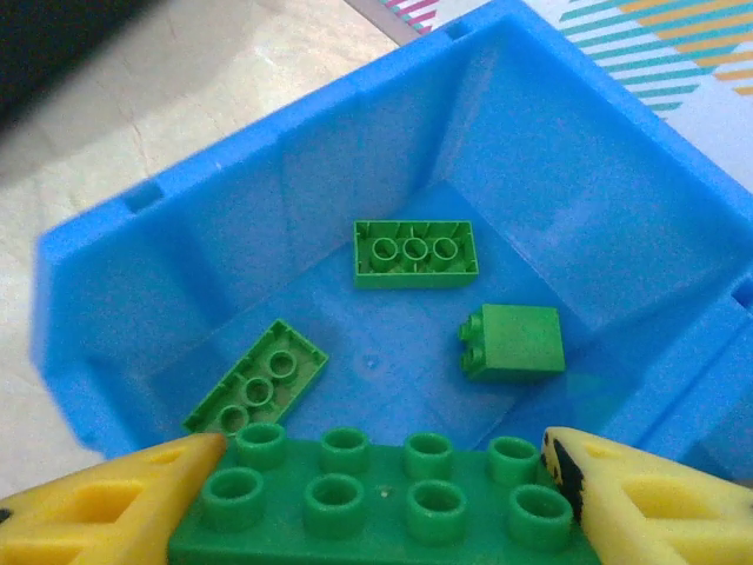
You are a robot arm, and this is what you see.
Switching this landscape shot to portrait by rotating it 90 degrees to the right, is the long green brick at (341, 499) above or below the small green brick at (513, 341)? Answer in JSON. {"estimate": "above"}
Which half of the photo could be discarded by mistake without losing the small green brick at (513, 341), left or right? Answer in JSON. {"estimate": "left"}
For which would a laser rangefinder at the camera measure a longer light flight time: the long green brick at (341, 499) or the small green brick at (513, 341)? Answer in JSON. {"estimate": "the small green brick"}
